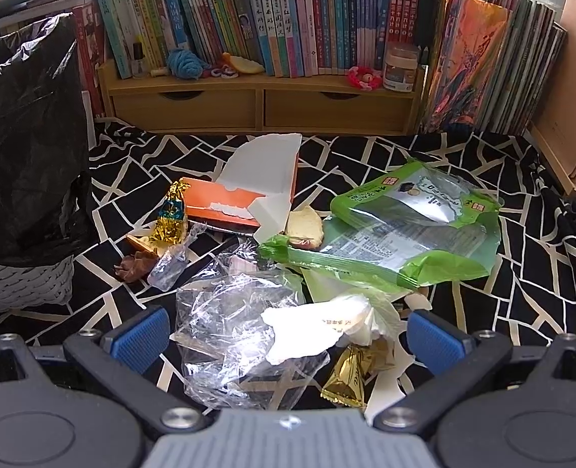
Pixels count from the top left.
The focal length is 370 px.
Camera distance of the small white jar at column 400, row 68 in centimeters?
48 cm
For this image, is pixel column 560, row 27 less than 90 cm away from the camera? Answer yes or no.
yes
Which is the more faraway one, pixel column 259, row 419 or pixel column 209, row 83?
pixel column 209, row 83
